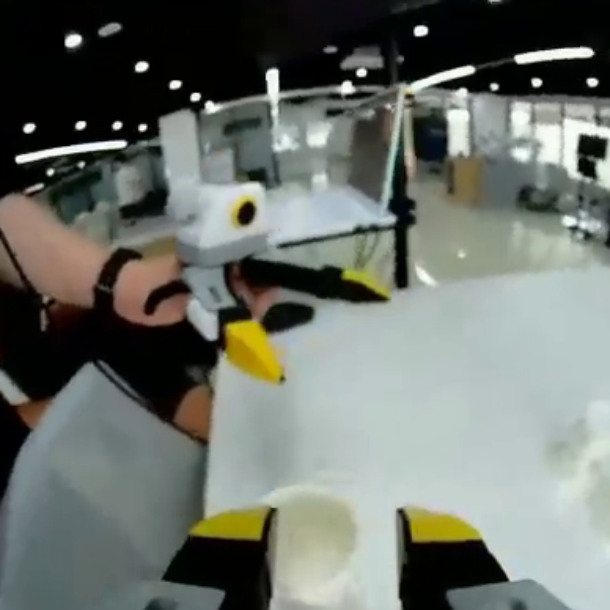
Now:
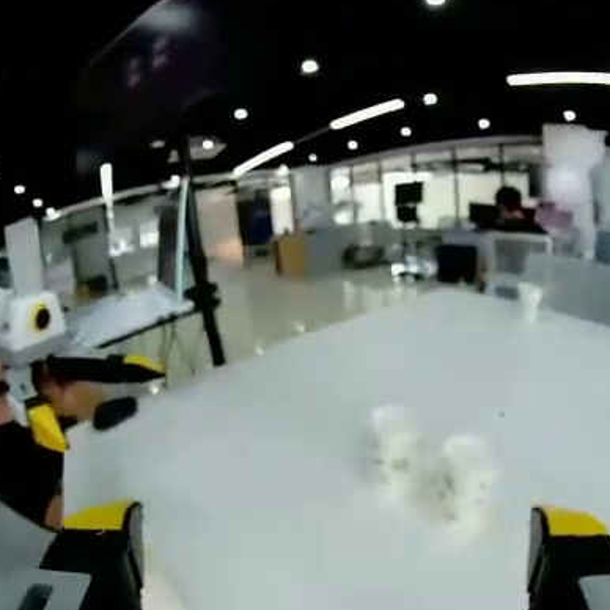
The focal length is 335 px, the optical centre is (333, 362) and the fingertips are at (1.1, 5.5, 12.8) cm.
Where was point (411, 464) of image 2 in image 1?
[601, 468]
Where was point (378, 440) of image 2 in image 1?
[578, 432]
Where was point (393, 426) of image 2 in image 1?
[601, 425]
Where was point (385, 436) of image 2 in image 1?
[591, 432]
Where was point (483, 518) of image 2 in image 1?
out of view
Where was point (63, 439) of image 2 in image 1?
[274, 365]
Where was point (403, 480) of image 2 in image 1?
[590, 481]
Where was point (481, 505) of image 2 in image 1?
out of view
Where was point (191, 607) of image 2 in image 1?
[346, 551]
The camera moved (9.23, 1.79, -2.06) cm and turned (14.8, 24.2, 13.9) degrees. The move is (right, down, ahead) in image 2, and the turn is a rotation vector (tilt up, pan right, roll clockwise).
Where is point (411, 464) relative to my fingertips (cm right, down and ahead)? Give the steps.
Same point in image 1: (601, 468)
Lens distortion: too large to triangulate
Estimated depth ≈ 32.1 cm
Right of the camera ≈ 7.8 cm
Down from the camera ≈ 10.3 cm
From the fingertips = (right, down, depth) - fingertips = (7.8, 10.3, 32.1) - (1.1, 5.5, 12.8) = (6.7, 4.8, 19.3) cm
Would closing now pinch that exact spot? no
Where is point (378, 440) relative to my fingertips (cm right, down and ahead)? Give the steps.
Same point in image 1: (578, 432)
Lens distortion: too large to triangulate
Estimated depth ≈ 31.8 cm
Right of the camera ≈ 4.3 cm
Down from the camera ≈ 7.7 cm
From the fingertips = (right, down, depth) - fingertips = (4.3, 7.7, 31.8) - (1.1, 5.5, 12.8) = (3.2, 2.2, 19.0) cm
Would closing now pinch that exact spot? no
